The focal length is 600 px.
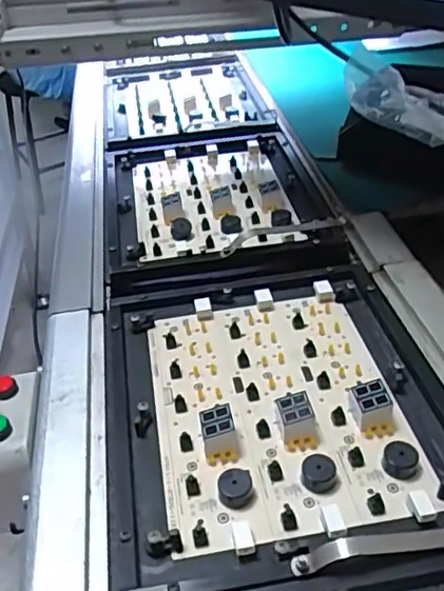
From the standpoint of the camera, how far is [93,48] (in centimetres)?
72.6

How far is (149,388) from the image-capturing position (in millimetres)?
441

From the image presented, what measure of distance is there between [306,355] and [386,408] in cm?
7.9

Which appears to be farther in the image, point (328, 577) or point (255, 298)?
point (255, 298)

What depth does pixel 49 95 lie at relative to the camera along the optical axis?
75.13 inches

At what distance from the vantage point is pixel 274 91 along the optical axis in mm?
985

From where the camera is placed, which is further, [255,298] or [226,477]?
[255,298]

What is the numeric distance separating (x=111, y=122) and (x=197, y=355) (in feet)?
1.64

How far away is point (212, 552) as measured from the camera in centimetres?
34.2

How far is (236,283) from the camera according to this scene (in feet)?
1.75

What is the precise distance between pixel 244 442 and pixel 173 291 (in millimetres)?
174

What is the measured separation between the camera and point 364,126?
64.5cm

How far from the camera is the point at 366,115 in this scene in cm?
63.2

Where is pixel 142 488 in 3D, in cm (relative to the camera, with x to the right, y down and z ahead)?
(-4.9, 12.1, 37.4)

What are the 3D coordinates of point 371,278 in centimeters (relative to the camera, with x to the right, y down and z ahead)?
(13.3, -1.5, 53.4)

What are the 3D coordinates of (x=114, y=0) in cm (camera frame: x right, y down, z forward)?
(-13.5, -37.0, 74.2)

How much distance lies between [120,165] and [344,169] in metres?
0.27

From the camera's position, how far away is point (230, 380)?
1.463ft

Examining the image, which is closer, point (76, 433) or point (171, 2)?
point (76, 433)

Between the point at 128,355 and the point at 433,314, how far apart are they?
0.25m

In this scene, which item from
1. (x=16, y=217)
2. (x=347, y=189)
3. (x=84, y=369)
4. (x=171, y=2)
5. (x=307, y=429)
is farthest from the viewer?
(x=16, y=217)

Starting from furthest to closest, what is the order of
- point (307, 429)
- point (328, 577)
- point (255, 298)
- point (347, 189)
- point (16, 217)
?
point (16, 217), point (347, 189), point (255, 298), point (307, 429), point (328, 577)

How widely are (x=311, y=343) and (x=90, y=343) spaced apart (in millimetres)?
176
